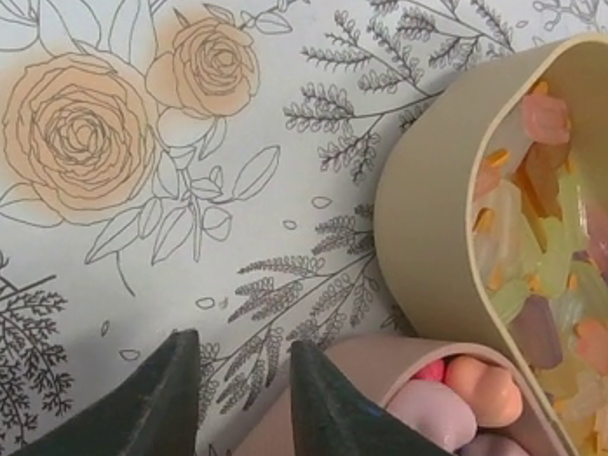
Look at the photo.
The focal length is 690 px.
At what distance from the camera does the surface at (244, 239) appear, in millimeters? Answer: Roughly 190 mm from the viewpoint.
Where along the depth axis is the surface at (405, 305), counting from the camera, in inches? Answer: About 8.0 in.
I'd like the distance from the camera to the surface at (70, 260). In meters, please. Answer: Approximately 0.161 m.
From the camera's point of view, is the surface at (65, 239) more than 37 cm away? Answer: No.
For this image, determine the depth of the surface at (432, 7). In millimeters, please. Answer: I'd say 232 mm.
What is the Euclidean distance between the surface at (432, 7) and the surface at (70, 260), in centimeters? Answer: Close to 14.5 cm.
